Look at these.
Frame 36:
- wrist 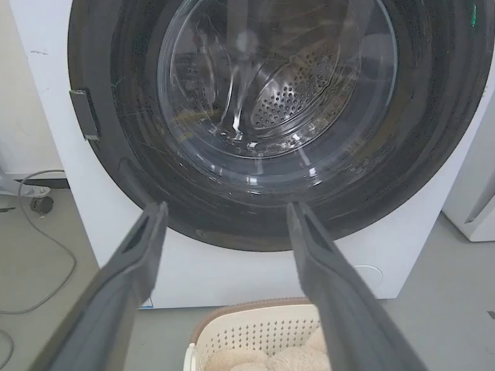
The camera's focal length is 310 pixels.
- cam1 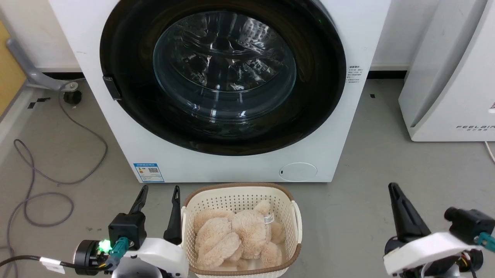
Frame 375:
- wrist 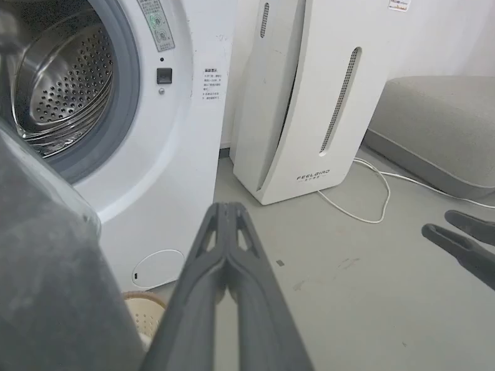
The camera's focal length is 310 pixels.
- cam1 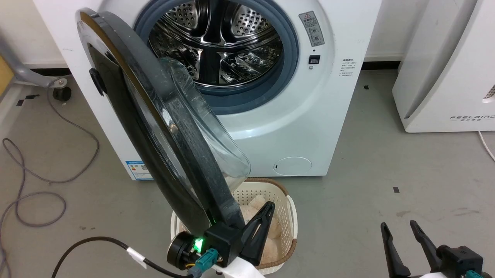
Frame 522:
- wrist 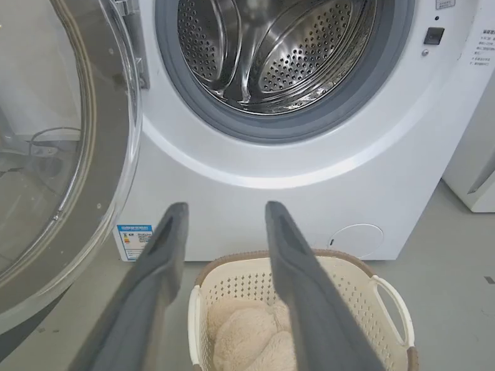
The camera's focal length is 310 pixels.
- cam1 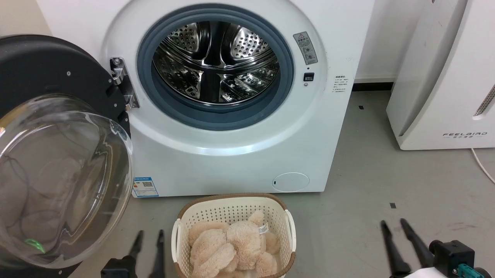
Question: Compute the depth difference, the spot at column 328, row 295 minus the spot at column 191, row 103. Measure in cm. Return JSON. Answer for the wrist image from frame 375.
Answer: {"value_cm": 30.2}

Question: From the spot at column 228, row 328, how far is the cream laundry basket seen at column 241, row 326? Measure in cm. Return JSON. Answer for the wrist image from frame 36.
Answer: {"value_cm": 2.3}

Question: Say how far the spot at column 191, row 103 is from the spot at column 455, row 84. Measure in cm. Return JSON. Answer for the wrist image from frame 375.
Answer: {"value_cm": 124.5}

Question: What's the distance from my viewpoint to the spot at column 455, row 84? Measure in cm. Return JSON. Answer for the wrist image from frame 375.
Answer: {"value_cm": 124.7}

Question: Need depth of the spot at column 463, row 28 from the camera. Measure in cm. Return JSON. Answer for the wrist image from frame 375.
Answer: {"value_cm": 135.4}

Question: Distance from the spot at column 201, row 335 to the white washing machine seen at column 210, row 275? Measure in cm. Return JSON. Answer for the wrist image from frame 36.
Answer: {"value_cm": 12.7}

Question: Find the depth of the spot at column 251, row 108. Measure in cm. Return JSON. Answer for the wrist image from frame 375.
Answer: {"value_cm": 94.5}

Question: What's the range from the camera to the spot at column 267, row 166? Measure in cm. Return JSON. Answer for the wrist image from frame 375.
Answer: {"value_cm": 95.5}

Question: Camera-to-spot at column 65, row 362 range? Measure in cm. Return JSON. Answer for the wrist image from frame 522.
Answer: {"value_cm": 50.2}

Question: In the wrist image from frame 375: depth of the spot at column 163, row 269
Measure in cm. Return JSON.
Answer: {"value_cm": 64.5}

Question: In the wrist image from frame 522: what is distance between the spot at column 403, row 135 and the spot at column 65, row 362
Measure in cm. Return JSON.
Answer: {"value_cm": 68.6}

